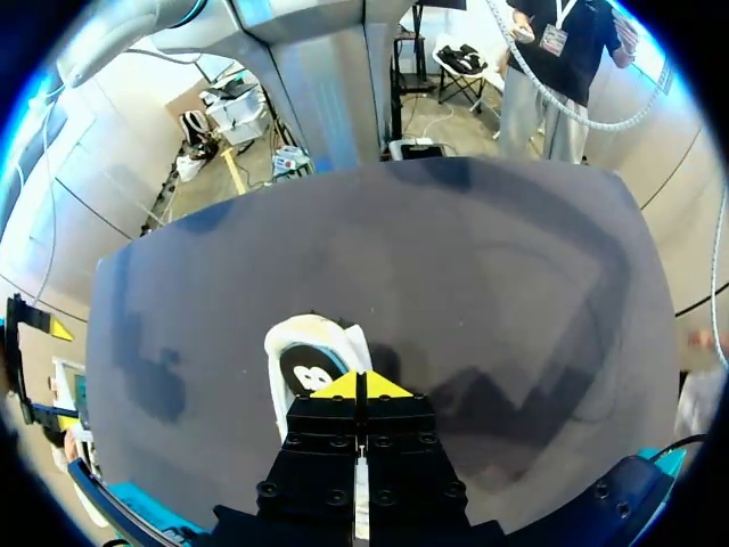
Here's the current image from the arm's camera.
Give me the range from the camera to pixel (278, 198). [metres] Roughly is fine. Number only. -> 0.38
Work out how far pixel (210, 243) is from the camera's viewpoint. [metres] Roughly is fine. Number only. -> 0.37
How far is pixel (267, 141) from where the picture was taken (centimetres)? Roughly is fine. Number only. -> 172
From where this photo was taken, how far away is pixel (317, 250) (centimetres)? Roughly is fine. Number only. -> 33
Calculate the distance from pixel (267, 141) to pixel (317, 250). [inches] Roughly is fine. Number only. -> 77
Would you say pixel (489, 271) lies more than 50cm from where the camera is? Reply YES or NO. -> NO.
